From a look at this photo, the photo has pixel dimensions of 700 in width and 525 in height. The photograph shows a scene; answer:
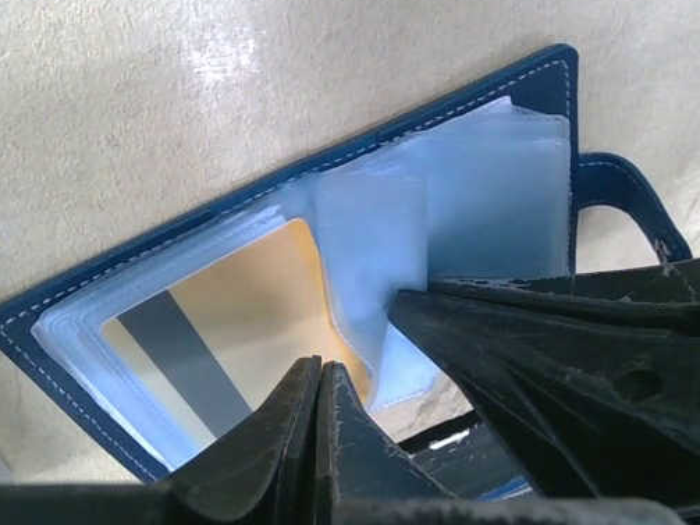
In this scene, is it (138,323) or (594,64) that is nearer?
(138,323)

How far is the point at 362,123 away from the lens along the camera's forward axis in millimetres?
147

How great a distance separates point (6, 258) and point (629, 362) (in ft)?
0.439

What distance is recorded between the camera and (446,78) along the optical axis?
0.149 meters

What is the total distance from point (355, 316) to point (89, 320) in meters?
0.070

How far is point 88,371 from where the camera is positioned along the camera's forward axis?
5.72 inches

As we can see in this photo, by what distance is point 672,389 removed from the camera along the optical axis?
10.8cm

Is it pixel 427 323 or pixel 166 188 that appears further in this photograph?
pixel 427 323

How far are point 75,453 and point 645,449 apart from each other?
151 millimetres

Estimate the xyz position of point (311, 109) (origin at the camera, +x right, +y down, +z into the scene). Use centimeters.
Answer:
(-0.9, -3.5, 13.9)

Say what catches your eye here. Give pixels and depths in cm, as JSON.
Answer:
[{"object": "striped credit card", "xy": [227, 332], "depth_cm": 15.4}]

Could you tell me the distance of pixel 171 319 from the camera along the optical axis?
145 millimetres

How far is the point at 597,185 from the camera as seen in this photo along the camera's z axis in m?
0.188

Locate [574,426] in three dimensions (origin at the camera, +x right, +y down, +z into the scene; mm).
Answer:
(52, 38, 138)

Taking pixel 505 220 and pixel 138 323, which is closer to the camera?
pixel 138 323

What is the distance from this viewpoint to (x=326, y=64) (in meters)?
0.135

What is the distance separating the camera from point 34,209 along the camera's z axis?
12.7 cm

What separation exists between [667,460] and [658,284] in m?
0.037
